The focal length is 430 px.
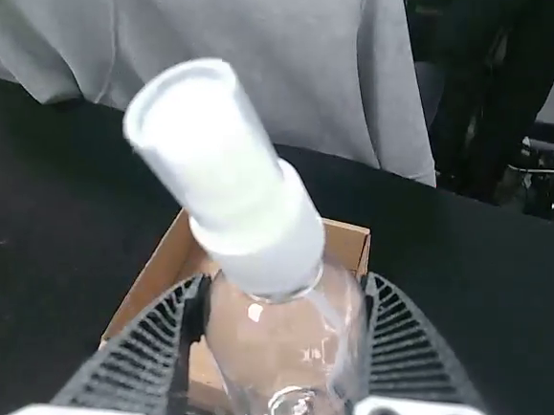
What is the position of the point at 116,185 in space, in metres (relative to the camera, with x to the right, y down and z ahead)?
(-0.164, -0.022, 0.439)

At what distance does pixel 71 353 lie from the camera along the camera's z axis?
12.75 inches

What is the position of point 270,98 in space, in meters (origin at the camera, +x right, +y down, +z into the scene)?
(-0.007, -0.112, 0.445)

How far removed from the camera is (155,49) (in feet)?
1.428

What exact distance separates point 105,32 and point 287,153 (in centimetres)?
22.2

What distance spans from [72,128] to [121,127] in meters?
0.058

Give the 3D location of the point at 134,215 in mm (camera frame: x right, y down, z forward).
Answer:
(-137, 8, 413)

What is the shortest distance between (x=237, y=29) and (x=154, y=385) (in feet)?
1.188

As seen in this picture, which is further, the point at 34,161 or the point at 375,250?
the point at 34,161

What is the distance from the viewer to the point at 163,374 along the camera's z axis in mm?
88

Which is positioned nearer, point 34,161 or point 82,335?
point 82,335

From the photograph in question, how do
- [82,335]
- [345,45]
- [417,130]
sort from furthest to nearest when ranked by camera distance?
1. [417,130]
2. [345,45]
3. [82,335]

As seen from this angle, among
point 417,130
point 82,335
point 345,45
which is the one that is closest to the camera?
point 82,335

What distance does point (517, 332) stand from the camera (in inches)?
13.05

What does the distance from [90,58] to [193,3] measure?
16.3 cm

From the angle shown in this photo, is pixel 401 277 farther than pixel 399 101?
No

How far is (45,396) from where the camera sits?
0.993ft

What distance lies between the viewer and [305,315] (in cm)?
10.3

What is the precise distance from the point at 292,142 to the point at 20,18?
0.314 meters

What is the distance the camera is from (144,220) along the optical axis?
16.09 inches

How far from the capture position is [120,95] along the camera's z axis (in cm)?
51.1

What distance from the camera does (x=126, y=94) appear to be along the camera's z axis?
506 mm

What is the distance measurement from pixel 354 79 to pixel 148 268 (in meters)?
0.250
